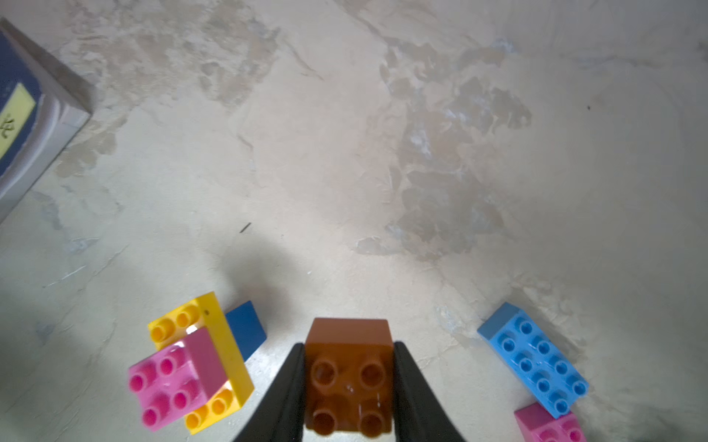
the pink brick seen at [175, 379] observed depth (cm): 12.7
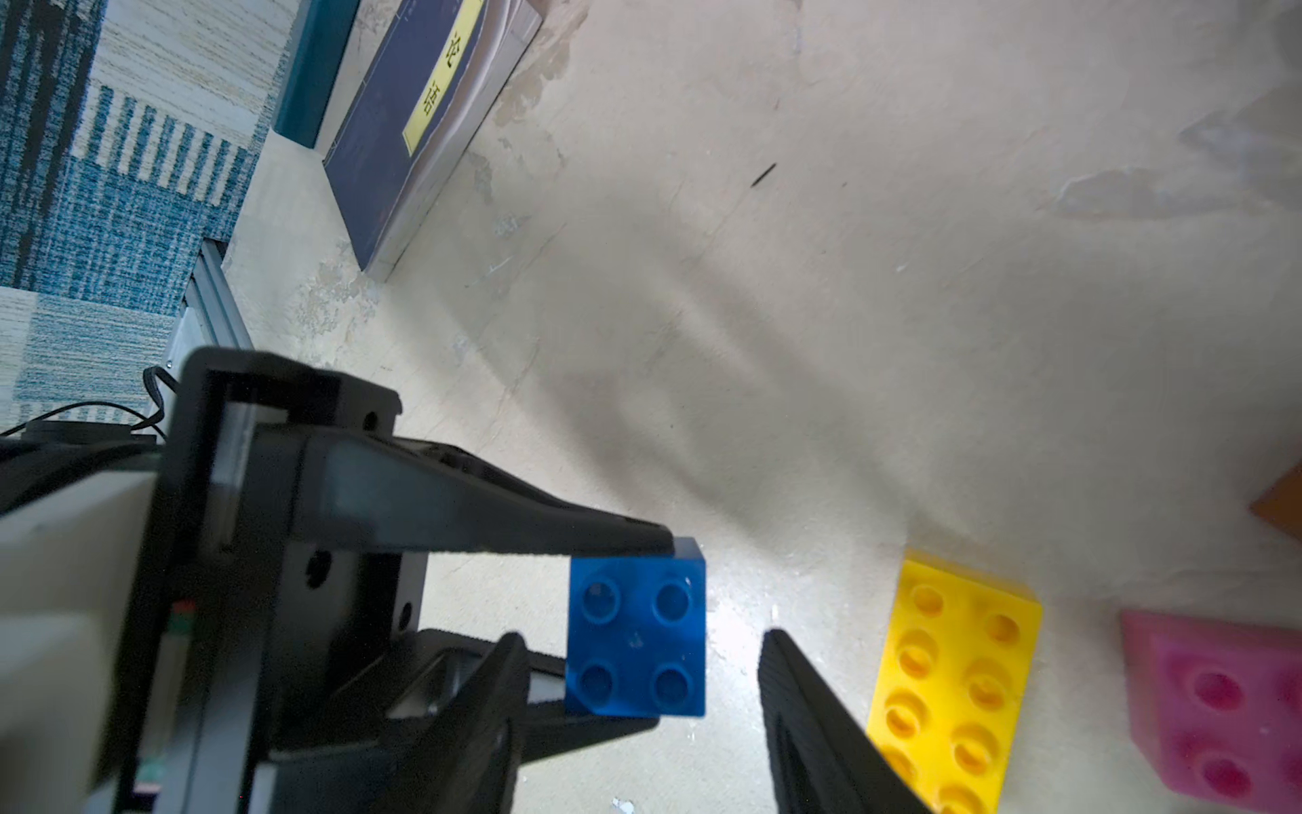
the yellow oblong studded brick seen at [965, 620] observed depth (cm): 12.3
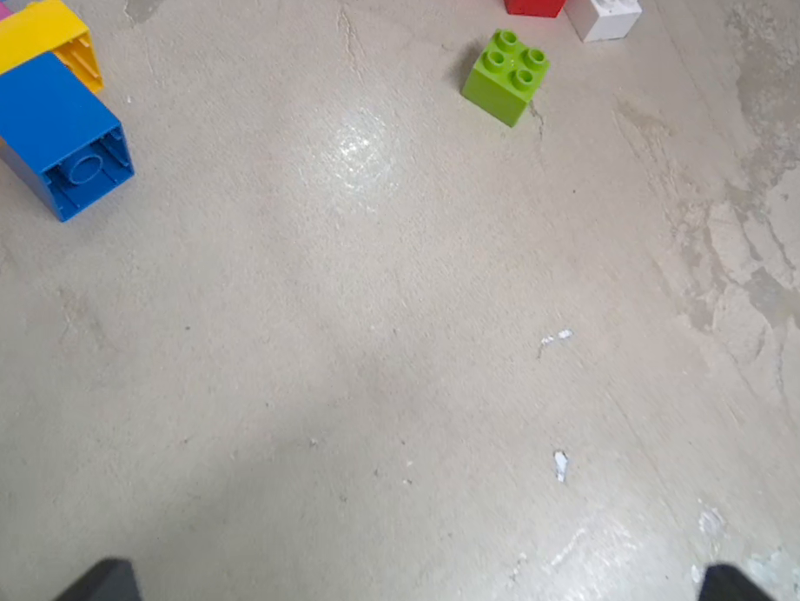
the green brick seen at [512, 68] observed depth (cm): 28.0
